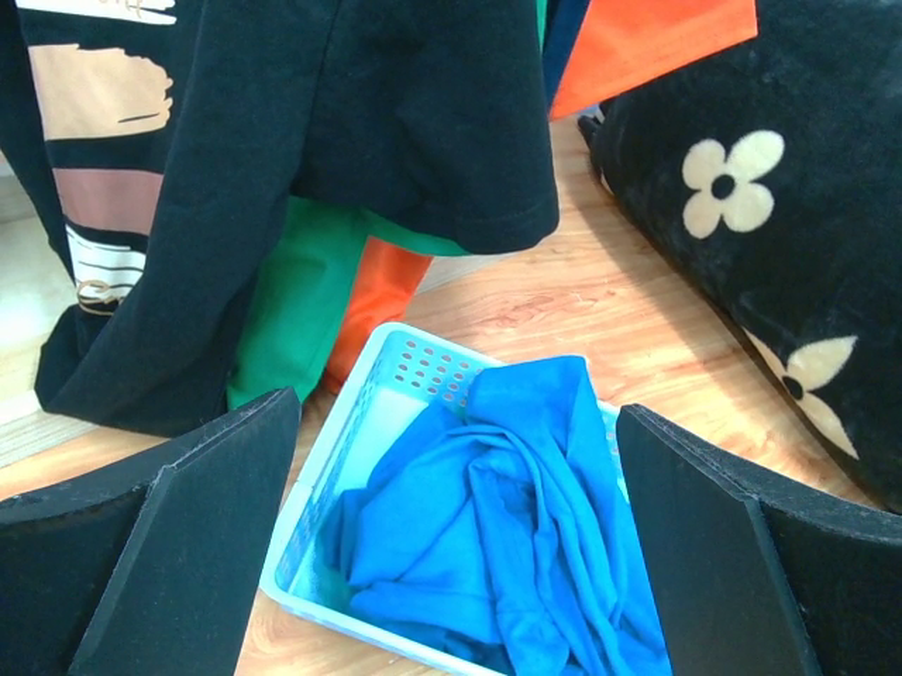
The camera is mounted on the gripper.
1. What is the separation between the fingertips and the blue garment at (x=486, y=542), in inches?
8.8 in
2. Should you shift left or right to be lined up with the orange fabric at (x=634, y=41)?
right
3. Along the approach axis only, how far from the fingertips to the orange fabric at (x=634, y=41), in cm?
23.5 cm
